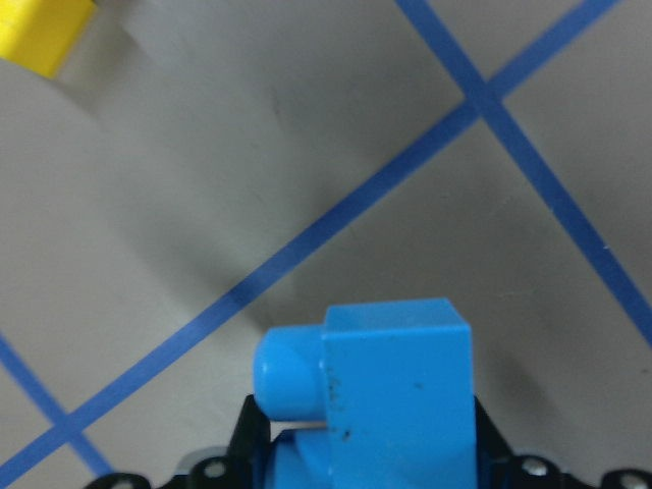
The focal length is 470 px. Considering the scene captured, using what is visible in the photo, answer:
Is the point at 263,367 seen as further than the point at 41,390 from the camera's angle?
No

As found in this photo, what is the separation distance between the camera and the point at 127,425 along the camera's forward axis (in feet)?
0.704

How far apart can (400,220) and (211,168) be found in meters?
0.084

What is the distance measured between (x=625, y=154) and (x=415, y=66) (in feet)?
0.307

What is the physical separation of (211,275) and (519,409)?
0.480 feet

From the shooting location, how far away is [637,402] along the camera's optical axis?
0.666 ft

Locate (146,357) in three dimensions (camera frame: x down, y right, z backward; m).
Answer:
(0.049, -0.082, -0.211)

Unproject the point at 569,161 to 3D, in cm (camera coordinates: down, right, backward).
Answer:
(-3.5, 10.0, -19.5)

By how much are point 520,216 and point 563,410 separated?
0.087m

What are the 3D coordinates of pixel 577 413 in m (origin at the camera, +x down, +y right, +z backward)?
(0.072, 0.108, -0.205)

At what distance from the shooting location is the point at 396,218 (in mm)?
201

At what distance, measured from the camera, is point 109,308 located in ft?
0.688

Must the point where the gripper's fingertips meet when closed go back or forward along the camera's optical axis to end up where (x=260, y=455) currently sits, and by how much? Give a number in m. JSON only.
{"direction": "back", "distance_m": 0.029}

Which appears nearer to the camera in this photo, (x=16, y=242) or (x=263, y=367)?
(x=263, y=367)

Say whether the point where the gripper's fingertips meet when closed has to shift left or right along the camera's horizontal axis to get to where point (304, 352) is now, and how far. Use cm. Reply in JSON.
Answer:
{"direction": "left", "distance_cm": 2.0}

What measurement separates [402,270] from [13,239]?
0.174m

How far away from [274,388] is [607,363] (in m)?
0.149

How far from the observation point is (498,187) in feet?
0.648

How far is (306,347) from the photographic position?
0.473 ft

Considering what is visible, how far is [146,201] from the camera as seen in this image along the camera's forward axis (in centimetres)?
20.4

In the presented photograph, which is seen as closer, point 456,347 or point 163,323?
point 456,347

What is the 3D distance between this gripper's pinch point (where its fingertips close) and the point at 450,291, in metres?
0.070

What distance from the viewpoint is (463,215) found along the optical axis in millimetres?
199

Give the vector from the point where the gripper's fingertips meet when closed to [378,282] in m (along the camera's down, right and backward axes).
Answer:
(-0.042, 0.009, -0.044)

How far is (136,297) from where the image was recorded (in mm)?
209
